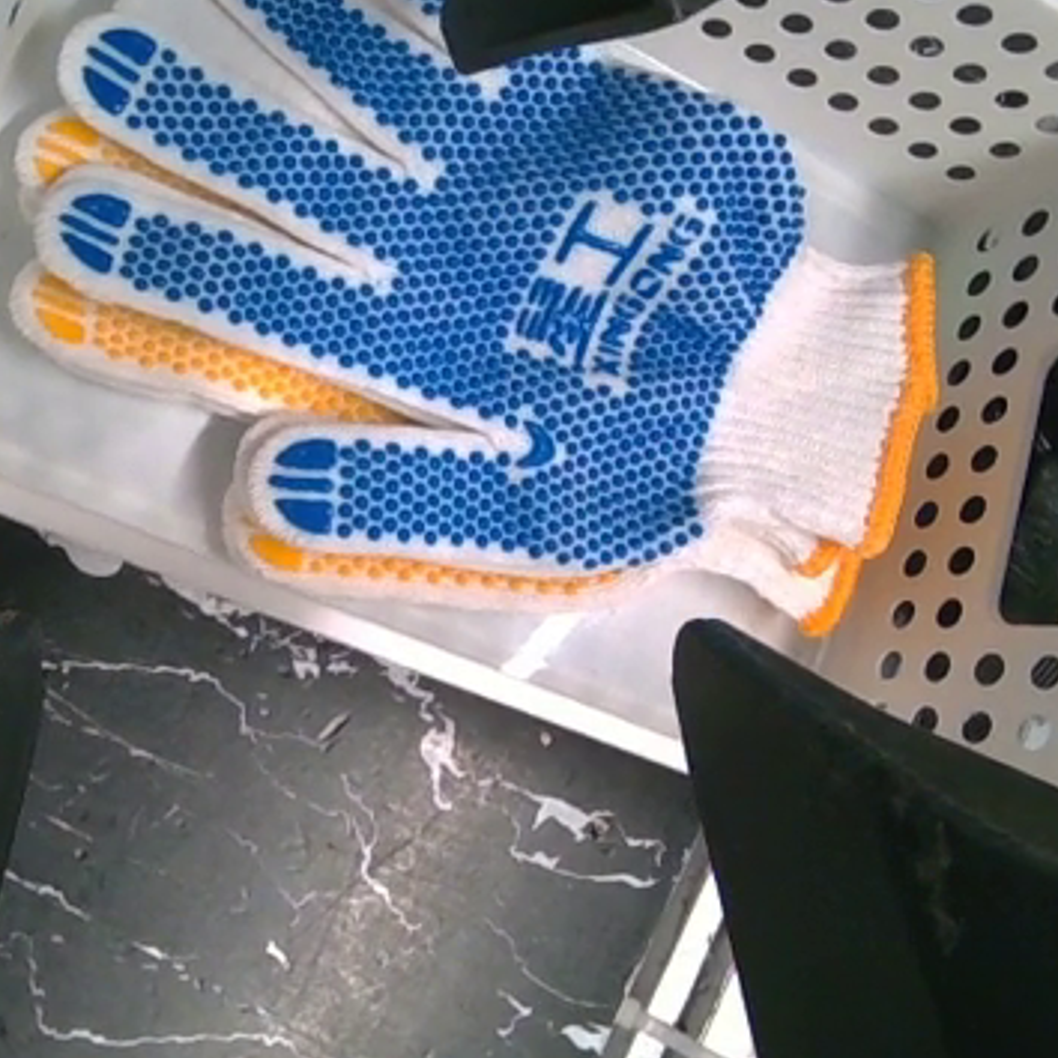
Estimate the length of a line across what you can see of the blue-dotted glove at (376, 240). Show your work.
Physical size ≈ 22.2 cm
Endpoints: (66, 49), (867, 543)
Apparent size = √((867 - 66)² + (543 - 49)²) = 941 px
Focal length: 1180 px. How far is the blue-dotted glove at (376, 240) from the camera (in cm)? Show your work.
Distance = focal length · physical size / apparent size = 1180 · 22.2 / 941 = 27.8 cm
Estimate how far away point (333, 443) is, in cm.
26.7
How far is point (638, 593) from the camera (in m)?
0.315
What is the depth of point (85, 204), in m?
0.254
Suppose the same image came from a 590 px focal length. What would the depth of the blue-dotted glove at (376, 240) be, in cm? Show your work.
Distance = focal length · physical size / apparent size = 590 · 22.2 / 941 = 13.9 cm
